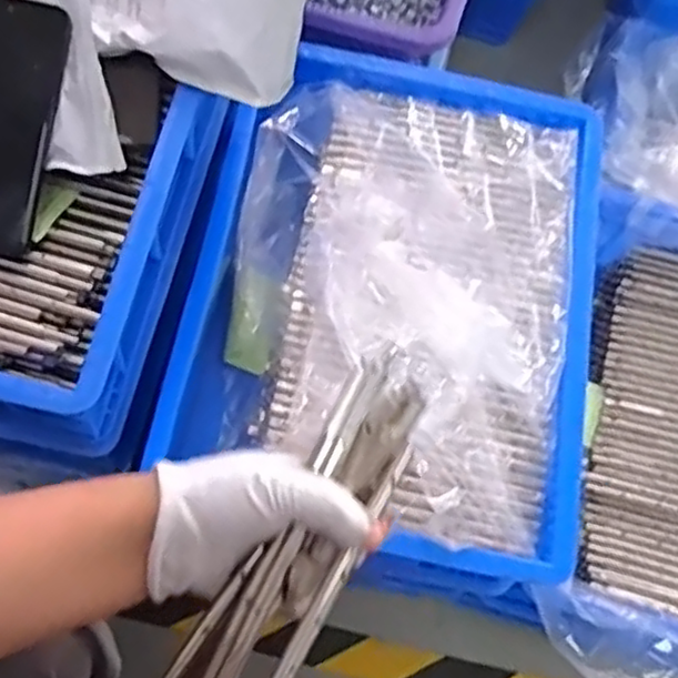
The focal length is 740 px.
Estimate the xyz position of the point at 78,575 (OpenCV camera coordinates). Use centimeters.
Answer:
(-11.8, 10.7, 31.9)

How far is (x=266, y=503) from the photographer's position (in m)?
0.34

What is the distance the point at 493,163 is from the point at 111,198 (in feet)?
1.06

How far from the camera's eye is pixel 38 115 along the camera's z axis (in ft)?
1.55

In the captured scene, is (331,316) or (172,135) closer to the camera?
(172,135)

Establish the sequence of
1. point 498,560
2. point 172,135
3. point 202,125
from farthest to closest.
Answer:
point 202,125 → point 498,560 → point 172,135

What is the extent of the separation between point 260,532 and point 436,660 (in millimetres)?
530

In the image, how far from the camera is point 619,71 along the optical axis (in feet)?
3.19

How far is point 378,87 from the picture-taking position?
66.8cm

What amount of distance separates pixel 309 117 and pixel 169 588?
40.2 centimetres

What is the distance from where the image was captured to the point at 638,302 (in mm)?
809

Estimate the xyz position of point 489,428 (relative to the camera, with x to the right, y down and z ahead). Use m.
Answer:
(0.106, 0.066, 0.562)

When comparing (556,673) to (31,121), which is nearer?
(31,121)

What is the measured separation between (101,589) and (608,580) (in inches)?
19.98

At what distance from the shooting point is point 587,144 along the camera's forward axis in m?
0.67

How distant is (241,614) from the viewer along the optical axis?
34.7cm

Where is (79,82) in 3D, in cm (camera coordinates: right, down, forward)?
(-17.0, -16.7, 47.2)

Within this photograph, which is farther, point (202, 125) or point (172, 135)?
point (202, 125)

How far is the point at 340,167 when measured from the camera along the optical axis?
2.081 ft

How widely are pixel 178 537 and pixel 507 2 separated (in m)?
0.95

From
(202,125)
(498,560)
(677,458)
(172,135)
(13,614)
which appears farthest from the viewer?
(677,458)

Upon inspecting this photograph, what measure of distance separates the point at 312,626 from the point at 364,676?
19.33 inches

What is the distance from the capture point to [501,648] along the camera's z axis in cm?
80.1
